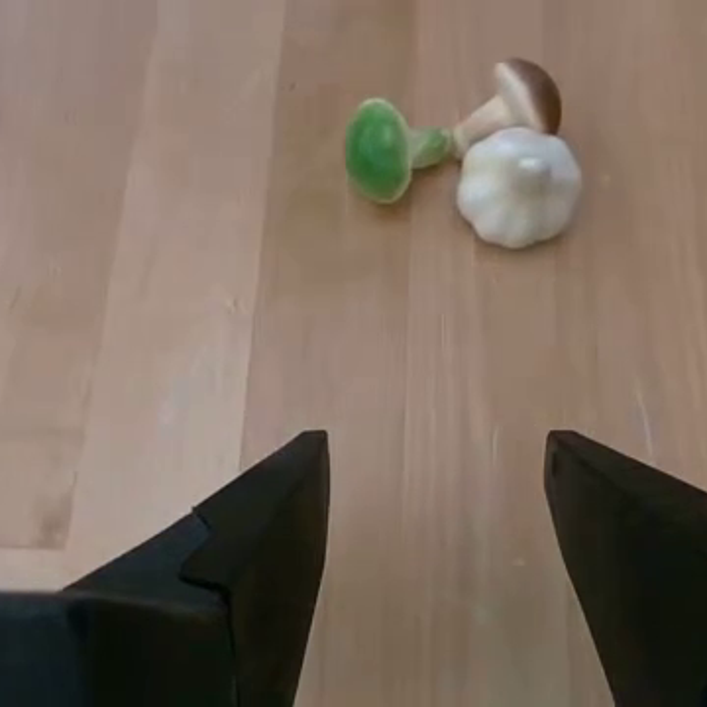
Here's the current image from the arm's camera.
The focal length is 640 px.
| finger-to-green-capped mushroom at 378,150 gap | 11.5 cm |
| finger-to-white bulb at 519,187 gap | 10.5 cm |
